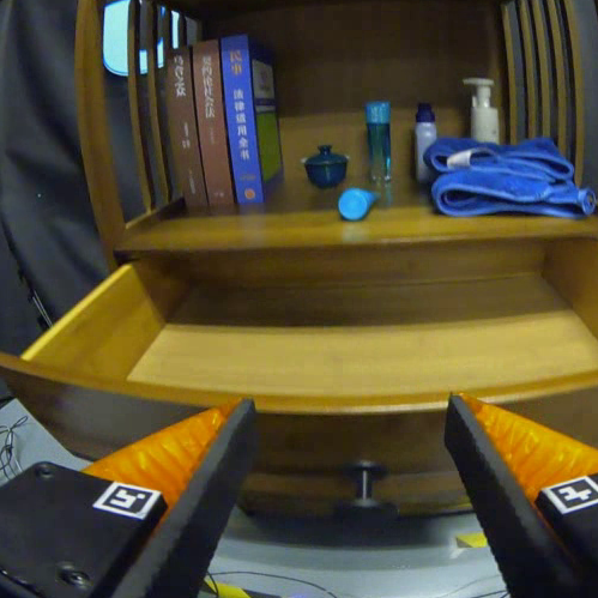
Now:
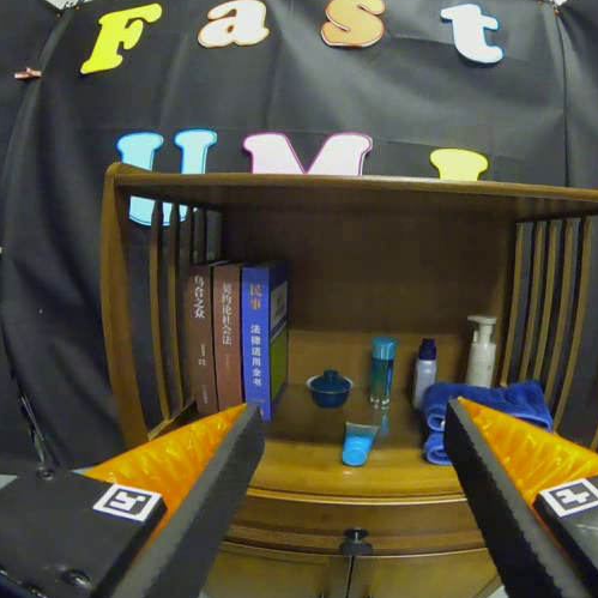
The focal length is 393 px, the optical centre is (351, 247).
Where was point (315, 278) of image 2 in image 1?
[301, 68]
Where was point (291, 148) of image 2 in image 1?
out of view
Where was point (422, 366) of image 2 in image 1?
[421, 129]
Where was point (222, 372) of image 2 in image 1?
[208, 150]
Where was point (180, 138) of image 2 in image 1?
out of view
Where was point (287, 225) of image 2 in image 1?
[267, 24]
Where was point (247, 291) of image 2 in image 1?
[227, 59]
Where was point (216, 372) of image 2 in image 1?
[201, 152]
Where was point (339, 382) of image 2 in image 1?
[335, 157]
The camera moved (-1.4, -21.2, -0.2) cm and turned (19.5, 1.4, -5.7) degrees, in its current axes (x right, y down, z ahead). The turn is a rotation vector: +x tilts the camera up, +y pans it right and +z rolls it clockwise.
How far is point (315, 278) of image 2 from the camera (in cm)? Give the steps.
Match in image 1: (301, 68)
Lens distortion: too large to triangulate
Estimated depth ~ 72.7 cm
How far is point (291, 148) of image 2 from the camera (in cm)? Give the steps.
Match in image 1: out of view, so can't triangulate
Estimated depth ~ 109.1 cm
